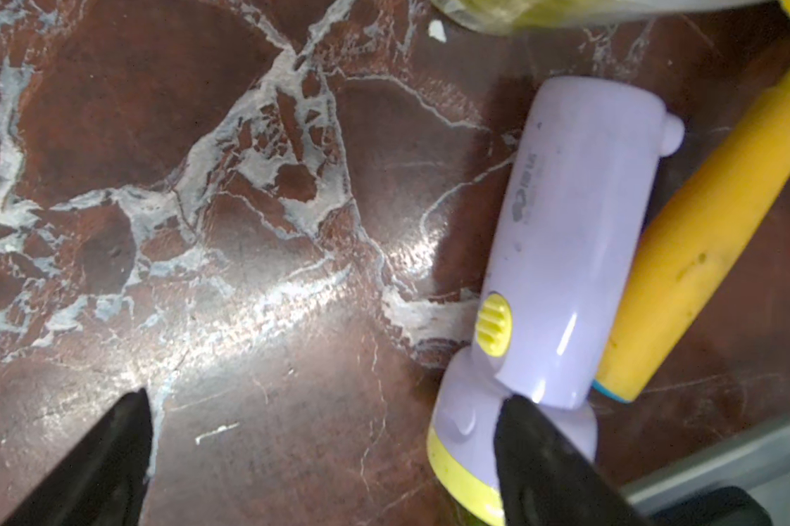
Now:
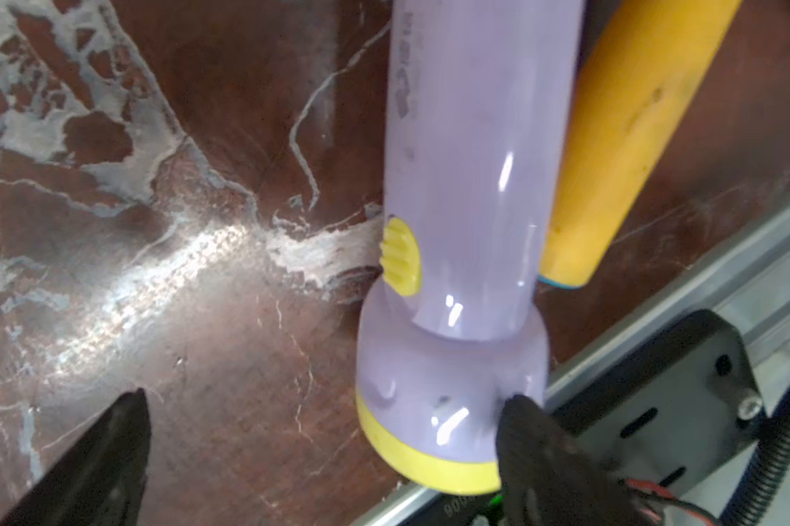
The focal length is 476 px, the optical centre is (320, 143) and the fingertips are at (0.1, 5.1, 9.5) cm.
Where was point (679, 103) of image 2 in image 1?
[720, 270]
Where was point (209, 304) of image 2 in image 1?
[327, 330]
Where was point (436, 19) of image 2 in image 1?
[554, 161]
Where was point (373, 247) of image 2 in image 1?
[459, 326]
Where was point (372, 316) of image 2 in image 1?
[457, 371]
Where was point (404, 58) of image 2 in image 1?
[524, 182]
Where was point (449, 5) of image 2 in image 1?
[564, 155]
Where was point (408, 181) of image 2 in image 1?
[513, 267]
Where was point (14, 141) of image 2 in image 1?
[245, 168]
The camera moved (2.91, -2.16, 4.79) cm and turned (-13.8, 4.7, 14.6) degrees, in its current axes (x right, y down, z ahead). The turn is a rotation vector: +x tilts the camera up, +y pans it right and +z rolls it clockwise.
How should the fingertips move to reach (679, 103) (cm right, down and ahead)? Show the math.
In image 1: (720, 270)
Lens distortion: small, but non-square pixels can throw off triangulation
Depth ≈ 10.6 cm
Right of the camera = (x - centre x) * depth / focal length = (679 - 320) * 10.6 / 476 = 8.0 cm
Down from the camera = (y - centre y) * depth / focal length = (103 - 143) * 10.6 / 476 = -0.9 cm
From the fingertips = (right, down, depth) - fingertips = (8.0, -0.9, 10.6) - (0.1, 5.1, 9.5) = (7.9, -6.0, 1.1) cm
Between the fingers? no
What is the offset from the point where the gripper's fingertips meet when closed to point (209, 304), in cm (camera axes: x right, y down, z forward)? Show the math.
In image 1: (327, 330)
Lens distortion: small
Without the rotation = (327, 330) rotated by (13.8, -4.7, -14.6) degrees = (319, 205)
Disparity in x = 319 - 209 = 110 px
Pixels from centre = 319 - 320 = -1 px
Depth = (focal length * move right - pixels from centre * move ahead) / disparity = (476 * 2.91 - (-1) * 4.79) / 110 = (1385.16 - (-4.79)) / 110 = 1389.95 / 110 = 12.6 cm
Right of the camera ≈ -2.9 cm
Down from the camera ≈ 4.0 cm
From the fingertips = (right, down, depth) - fingertips = (-2.9, 4.0, 12.6) - (0.1, 5.1, 9.5) = (-3.0, -1.1, 3.1) cm
Between the fingers? no
